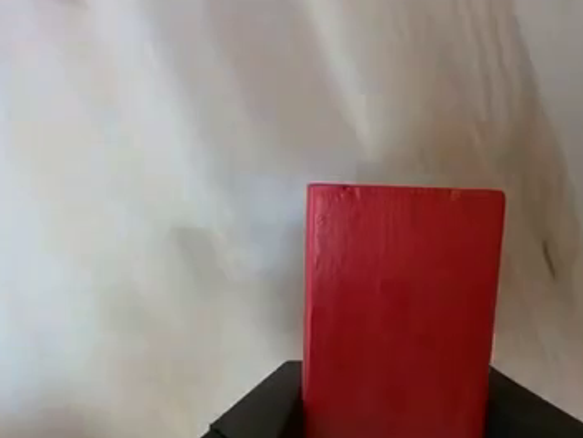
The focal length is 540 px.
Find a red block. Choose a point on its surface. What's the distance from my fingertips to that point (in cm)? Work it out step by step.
Where the fingertips would meet: at (384, 385), depth ≈ 11.0 cm
Red block: at (404, 243), depth ≈ 7.9 cm
Forward = object depth − fingertip depth = 7.9 − 11.0 = -3.1 cm
Right of the fingertips ≈ 0.0 cm
Down from the fingertips ≈ -2.6 cm
Straight-line distance = √(forward² + right² + down²) = √((-3.1)² + 0.0² + (-2.6)²) = 4.0 cm
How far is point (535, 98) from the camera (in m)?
0.15
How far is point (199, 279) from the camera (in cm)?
16.9
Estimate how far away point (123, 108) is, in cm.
16.2
